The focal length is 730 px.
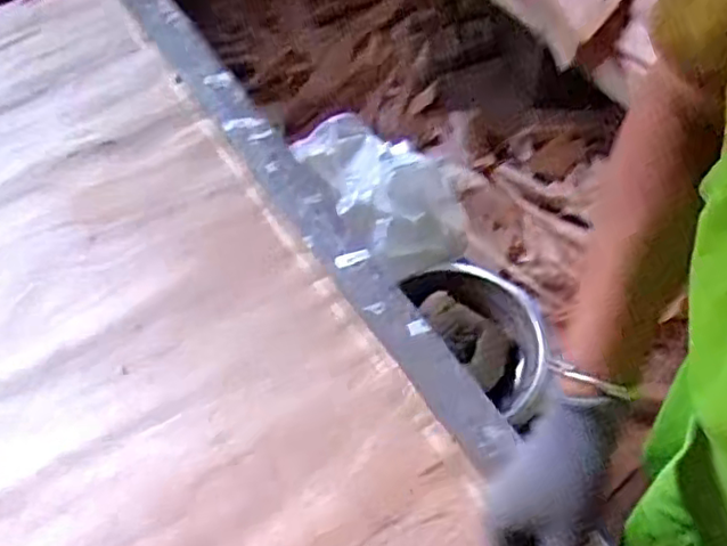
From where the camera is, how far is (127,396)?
58.8 cm

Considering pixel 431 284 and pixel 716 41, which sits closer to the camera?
pixel 716 41

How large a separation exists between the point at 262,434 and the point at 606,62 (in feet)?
3.807

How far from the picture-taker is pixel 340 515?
0.509 meters

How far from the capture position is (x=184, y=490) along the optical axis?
0.540 metres

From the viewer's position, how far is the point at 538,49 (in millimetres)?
1801

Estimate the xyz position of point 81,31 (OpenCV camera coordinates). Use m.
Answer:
(-0.346, -0.297, 0.922)

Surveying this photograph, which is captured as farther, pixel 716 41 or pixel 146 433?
pixel 146 433

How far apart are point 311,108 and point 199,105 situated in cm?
126.3

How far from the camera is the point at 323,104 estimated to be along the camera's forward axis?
2.144 m

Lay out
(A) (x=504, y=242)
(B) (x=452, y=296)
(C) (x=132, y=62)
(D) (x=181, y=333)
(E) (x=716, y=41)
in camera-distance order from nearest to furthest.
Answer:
1. (E) (x=716, y=41)
2. (D) (x=181, y=333)
3. (B) (x=452, y=296)
4. (C) (x=132, y=62)
5. (A) (x=504, y=242)

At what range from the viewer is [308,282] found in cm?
64.7

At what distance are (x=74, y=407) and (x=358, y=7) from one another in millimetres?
1722

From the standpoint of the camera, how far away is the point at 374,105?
1.996m

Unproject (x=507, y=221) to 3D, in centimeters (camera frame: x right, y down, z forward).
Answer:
(31.8, -11.3, 158.6)

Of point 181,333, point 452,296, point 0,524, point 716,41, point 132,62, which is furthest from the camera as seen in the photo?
point 132,62

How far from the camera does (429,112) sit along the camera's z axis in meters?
2.134

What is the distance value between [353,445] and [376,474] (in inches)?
1.19

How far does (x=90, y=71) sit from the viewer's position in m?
0.865

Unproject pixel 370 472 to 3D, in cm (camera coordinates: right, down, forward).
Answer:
(0.6, 14.5, 52.7)

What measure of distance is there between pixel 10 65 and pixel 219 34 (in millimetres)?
1277

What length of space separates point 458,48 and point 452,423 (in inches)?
77.59
